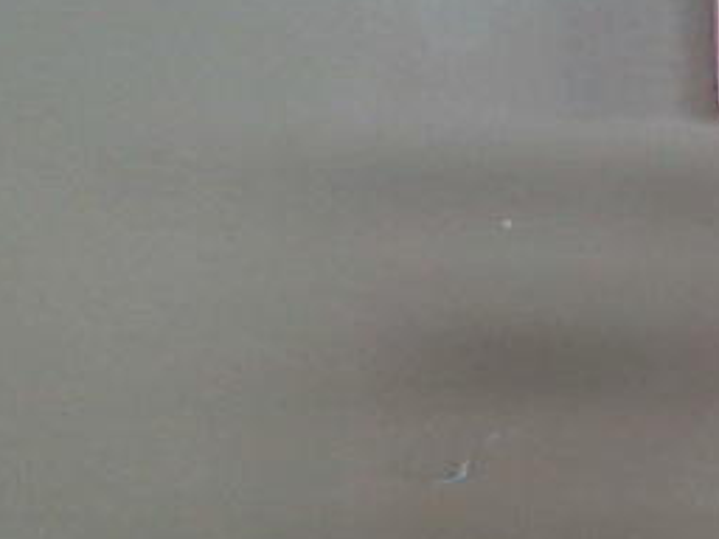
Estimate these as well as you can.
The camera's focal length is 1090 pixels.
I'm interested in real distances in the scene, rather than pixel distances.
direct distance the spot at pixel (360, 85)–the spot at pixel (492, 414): 18.0 centimeters
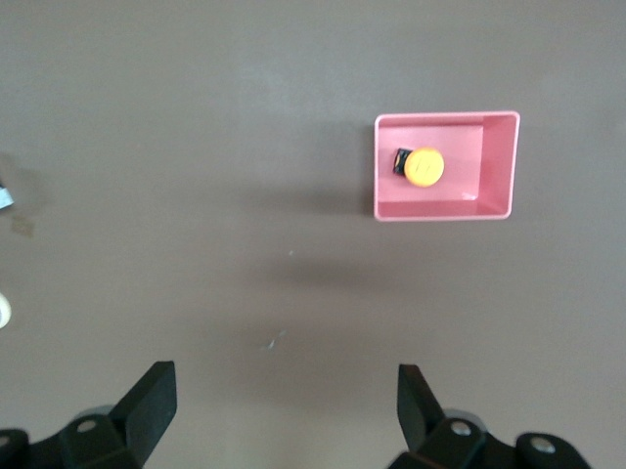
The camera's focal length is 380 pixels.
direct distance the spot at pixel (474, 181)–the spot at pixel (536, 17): 18.7 centimeters
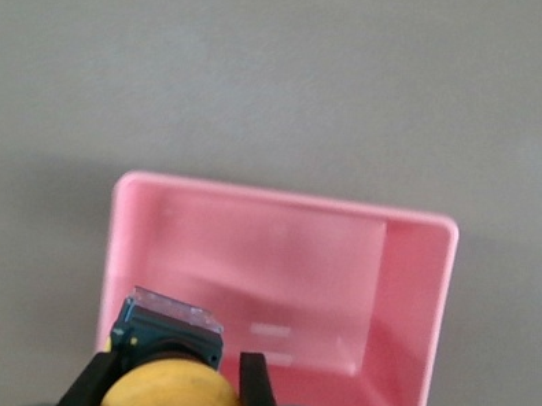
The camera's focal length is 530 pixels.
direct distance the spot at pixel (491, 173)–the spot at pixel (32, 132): 25.0 centimeters
